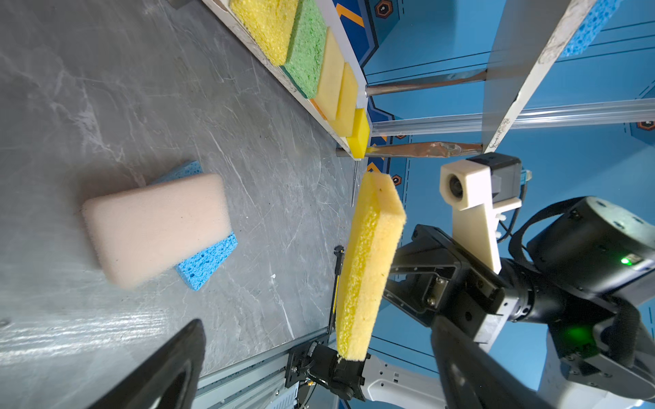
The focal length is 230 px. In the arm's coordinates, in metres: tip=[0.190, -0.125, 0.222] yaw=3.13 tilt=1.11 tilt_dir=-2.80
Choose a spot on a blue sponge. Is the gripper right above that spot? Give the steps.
Blue sponge: pixel (196, 269)
Where the gripper would land: (108, 255)
Gap right in the picture ≈ 0.085 m
Gap up in the picture ≈ -0.047 m
Picture right, in the arm's axes = (cos(yaw), sin(yaw)) = (cos(3.13), sin(3.13)) = (-1.000, 0.012)
Picture up, in the arm's axes = (-sin(yaw), cos(yaw)) = (-0.012, -1.000)
Move = gap right × picture right + gap up × picture up = 0.085 × (-1.000, 0.012) + (-0.047) × (-0.012, -1.000) = (-0.084, 0.048) m
Target = tip + move = (0.190, -0.125) + (-0.084, 0.048) = (0.106, -0.077) m
Distance to move = √((-0.084)² + 0.048²) = 0.097 m
Lined up (within 0.02 m)? 0.097 ≥ 0.02, so no
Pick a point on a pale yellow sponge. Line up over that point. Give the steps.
Pale yellow sponge: pixel (378, 219)
Where the gripper would land: (108, 255)
Gap right in the picture ≈ 0.044 m
Gap up in the picture ≈ 0.038 m
Picture right, in the arm's axes = (cos(yaw), sin(yaw)) = (cos(3.13), sin(3.13)) = (-1.000, 0.012)
Picture up, in the arm's axes = (-sin(yaw), cos(yaw)) = (-0.012, -1.000)
Move = gap right × picture right + gap up × picture up = 0.044 × (-1.000, 0.012) + 0.038 × (-0.012, -1.000) = (-0.044, -0.037) m
Target = tip + move = (0.190, -0.125) + (-0.044, -0.037) = (0.146, -0.162) m
Distance to move = √((-0.044)² + (-0.037)²) = 0.057 m
Lined up already (within 0.02 m)? 0.057 ≥ 0.02, so no
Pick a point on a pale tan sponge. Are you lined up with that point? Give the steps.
Pale tan sponge: pixel (153, 225)
Where the gripper would land: (108, 255)
Gap right in the picture ≈ 0.032 m
Gap up in the picture ≈ 0.016 m
Picture right, in the arm's axes = (cos(yaw), sin(yaw)) = (cos(3.13), sin(3.13)) = (-1.000, 0.012)
Picture up, in the arm's axes = (-sin(yaw), cos(yaw)) = (-0.012, -1.000)
Move = gap right × picture right + gap up × picture up = 0.032 × (-1.000, 0.012) + 0.016 × (-0.012, -1.000) = (-0.032, -0.016) m
Target = tip + move = (0.190, -0.125) + (-0.032, -0.016) = (0.158, -0.141) m
Distance to move = √((-0.032)² + (-0.016)²) = 0.036 m
Lined up (within 0.02 m)? 0.036 ≥ 0.02, so no
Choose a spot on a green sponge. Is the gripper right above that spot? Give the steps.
Green sponge: pixel (303, 57)
Where the gripper would land: (108, 255)
Gap right in the picture ≈ 0.207 m
Gap up in the picture ≈ 0.196 m
Picture right, in the arm's axes = (cos(yaw), sin(yaw)) = (cos(3.13), sin(3.13)) = (-1.000, 0.012)
Picture up, in the arm's axes = (-sin(yaw), cos(yaw)) = (-0.012, -1.000)
Move = gap right × picture right + gap up × picture up = 0.207 × (-1.000, 0.012) + 0.196 × (-0.012, -1.000) = (-0.209, -0.194) m
Target = tip + move = (0.190, -0.125) + (-0.209, -0.194) = (-0.019, -0.319) m
Distance to move = √((-0.209)² + (-0.194)²) = 0.285 m
Lined up (within 0.02 m)? 0.285 ≥ 0.02, so no
